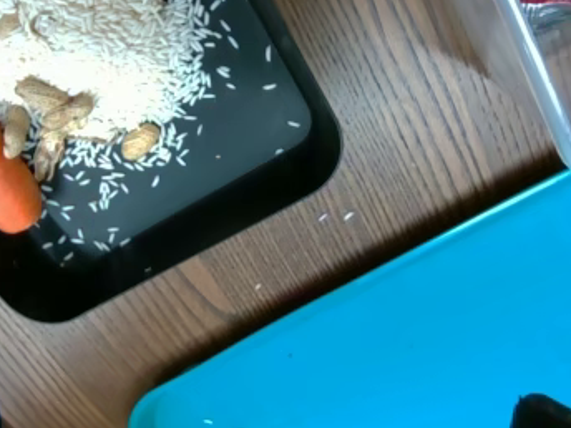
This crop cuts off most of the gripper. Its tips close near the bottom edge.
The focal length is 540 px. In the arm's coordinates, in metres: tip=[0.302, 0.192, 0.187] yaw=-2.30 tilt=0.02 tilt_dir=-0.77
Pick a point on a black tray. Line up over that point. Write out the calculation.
Black tray: pixel (259, 161)
Going straight down, the gripper lands at: (254, 126)
Gap right in the image: about 0.003 m
Gap up in the image: about -0.019 m
Image right, in the arm's axes = (cos(yaw), sin(yaw)) = (cos(-2.30), sin(-2.30)) = (-0.666, -0.746)
Image up, in the arm's axes = (-sin(yaw), cos(yaw)) = (0.746, -0.666)
Move = gap right * image right + gap up * image up = 0.003 * (-0.666, -0.746) + (-0.019) * (0.746, -0.666) = (-0.016, 0.010) m
New position = tip + move = (0.302, 0.192) + (-0.016, 0.010) = (0.286, 0.202) m
Length of the move = sqrt((-0.016)^2 + 0.010^2) = 0.019 m
Lined up already (within 0.02 m)? 0.019 < 0.02, so yes
